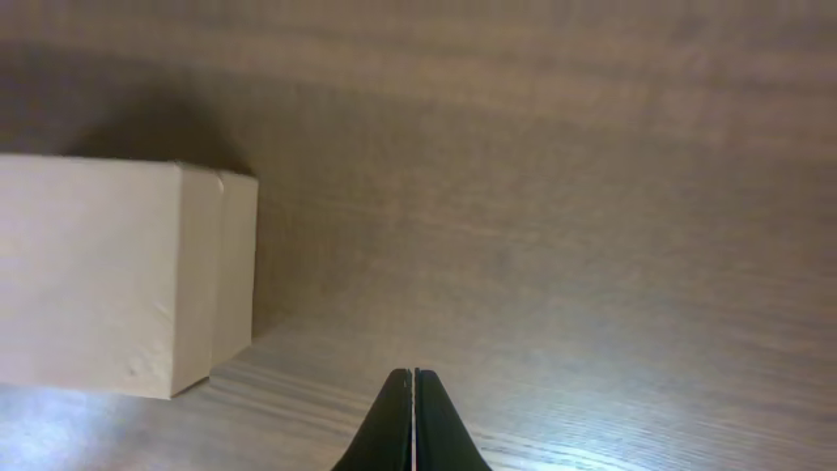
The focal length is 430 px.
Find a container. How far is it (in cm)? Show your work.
Location: (106, 274)
Opposite edges: (119, 392), (130, 160)
Apparent size = √((130 - 119)² + (392 - 160)²) = 232 px
Physical size ≈ 13.9 cm
Distance = focal length × physical size / apparent size = 430 × 13.9 / 232 = 25.8 cm
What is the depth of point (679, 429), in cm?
31.9
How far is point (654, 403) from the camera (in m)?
0.320
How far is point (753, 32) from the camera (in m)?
0.311
